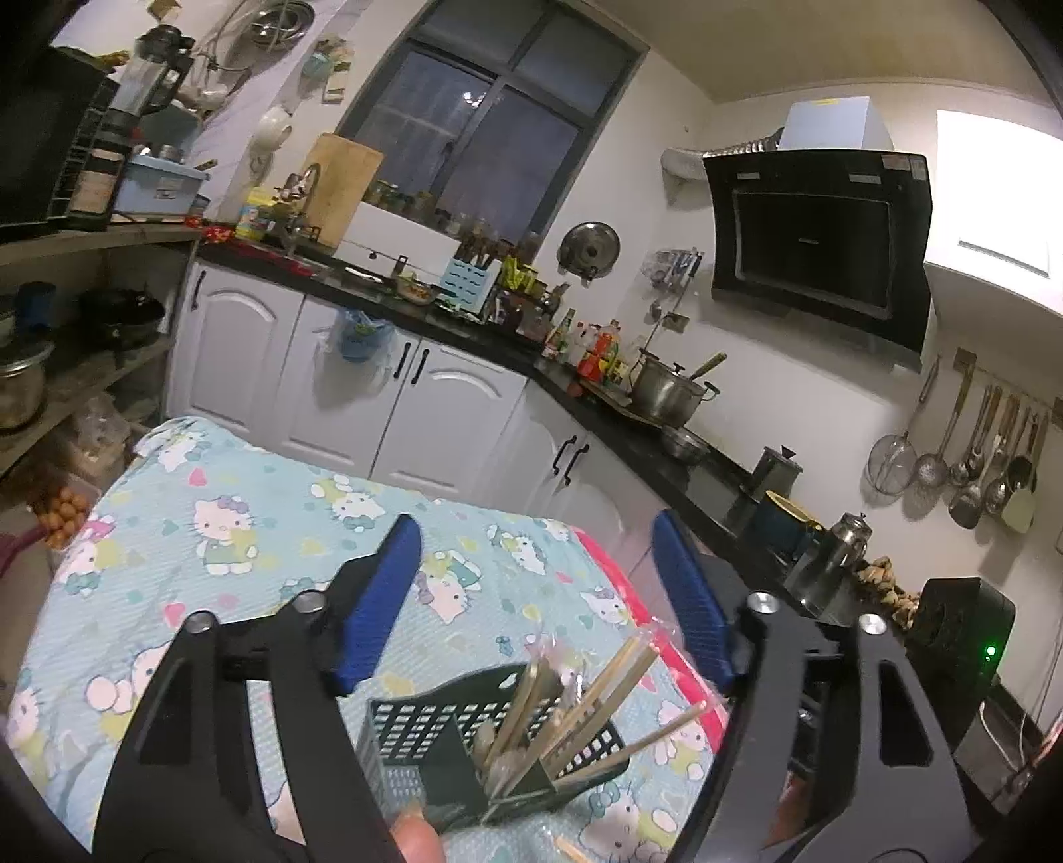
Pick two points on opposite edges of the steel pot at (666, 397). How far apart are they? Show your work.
Actual size ≈ 21.5 cm
Edges: (635, 381), (698, 405)
Size in the image = √((698 − 635)² + (405 − 381)²) = 67 px
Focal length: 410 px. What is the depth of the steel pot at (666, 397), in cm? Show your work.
Depth = focal length × actual size ÷ size in the image = 410 × 21.5 ÷ 67 = 131.6 cm
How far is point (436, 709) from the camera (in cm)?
21.0
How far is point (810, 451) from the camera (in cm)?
102.7
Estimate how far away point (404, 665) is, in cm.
33.9
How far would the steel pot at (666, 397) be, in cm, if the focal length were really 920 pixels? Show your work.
Depth = focal length × actual size ÷ size in the image = 920 × 21.5 ÷ 67 = 295.2 cm
